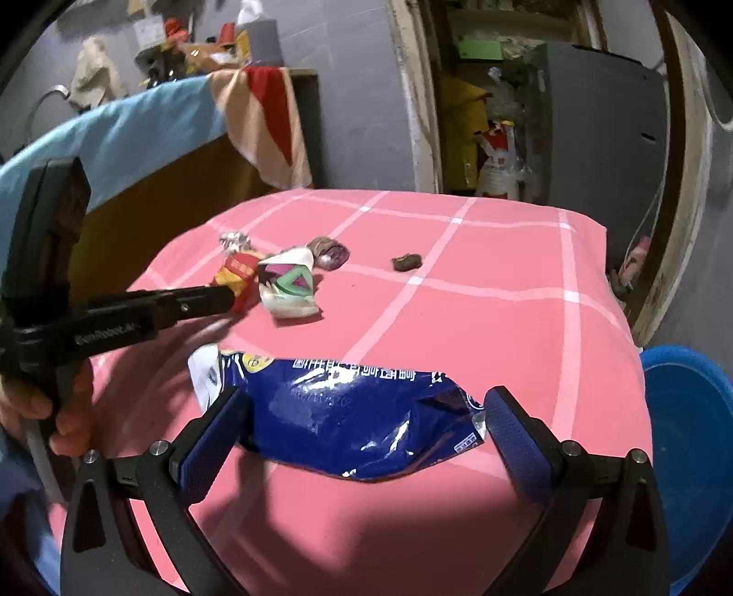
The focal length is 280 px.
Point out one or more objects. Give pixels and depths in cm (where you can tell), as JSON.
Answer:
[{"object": "blue tub", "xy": [692, 431]}, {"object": "blue packet", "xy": [353, 408], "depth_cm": 9.7}]

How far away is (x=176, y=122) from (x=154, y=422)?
389mm

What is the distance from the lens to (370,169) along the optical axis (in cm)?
63.8

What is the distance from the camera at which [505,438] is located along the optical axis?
0.082m

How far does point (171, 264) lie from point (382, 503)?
0.303m

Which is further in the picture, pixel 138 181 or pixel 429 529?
pixel 138 181

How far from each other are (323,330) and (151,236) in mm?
322

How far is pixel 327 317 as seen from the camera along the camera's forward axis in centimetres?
17.6

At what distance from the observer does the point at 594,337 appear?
10.8cm

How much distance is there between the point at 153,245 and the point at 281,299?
0.966ft

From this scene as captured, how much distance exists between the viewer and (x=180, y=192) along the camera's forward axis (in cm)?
32.5

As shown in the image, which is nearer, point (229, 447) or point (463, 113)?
point (229, 447)

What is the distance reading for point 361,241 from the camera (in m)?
0.252

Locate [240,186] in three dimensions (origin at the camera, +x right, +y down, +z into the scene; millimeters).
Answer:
(-212, -206, 424)

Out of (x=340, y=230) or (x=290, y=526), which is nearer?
(x=290, y=526)

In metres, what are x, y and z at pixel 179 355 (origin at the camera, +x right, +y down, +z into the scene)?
(-0.126, 0.034, 0.162)

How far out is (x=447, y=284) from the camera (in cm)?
18.3

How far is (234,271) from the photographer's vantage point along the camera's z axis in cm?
18.3
